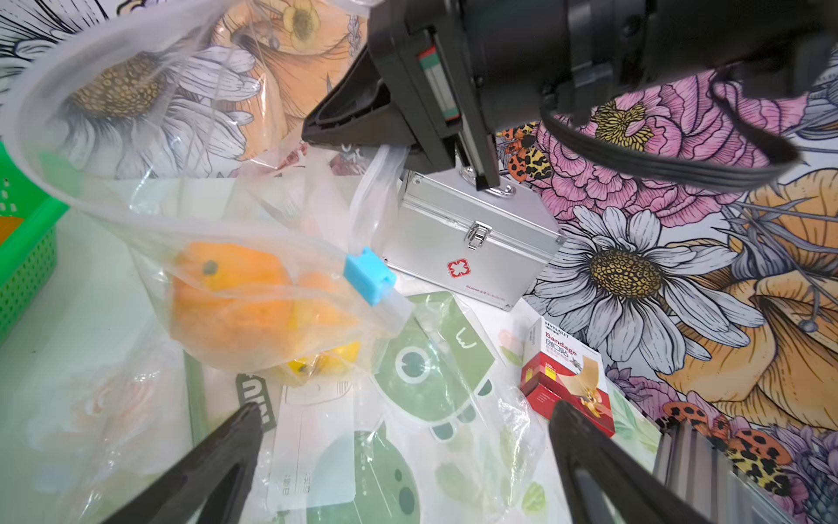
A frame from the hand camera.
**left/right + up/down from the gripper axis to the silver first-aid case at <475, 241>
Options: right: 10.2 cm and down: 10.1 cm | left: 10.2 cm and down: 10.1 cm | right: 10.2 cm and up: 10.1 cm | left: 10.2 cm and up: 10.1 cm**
right: 10.2 cm and down: 10.1 cm

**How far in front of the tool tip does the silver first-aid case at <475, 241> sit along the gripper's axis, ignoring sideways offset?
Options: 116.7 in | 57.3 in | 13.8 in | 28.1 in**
13.8 in

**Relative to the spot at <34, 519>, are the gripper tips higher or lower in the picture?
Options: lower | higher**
higher

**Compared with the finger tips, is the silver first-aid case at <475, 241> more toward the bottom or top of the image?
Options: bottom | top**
top

